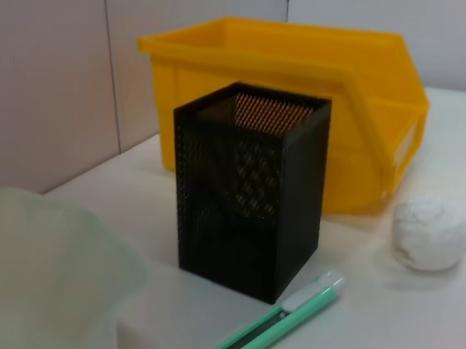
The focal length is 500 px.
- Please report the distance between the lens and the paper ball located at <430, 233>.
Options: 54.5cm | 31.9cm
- 31.9cm
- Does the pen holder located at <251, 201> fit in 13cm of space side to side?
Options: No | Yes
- Yes
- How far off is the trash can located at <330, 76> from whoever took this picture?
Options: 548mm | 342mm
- 342mm
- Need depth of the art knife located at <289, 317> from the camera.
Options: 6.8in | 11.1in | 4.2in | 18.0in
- 11.1in
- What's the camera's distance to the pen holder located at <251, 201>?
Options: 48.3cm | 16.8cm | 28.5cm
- 28.5cm
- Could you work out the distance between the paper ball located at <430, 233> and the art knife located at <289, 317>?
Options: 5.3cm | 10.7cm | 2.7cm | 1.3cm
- 10.7cm
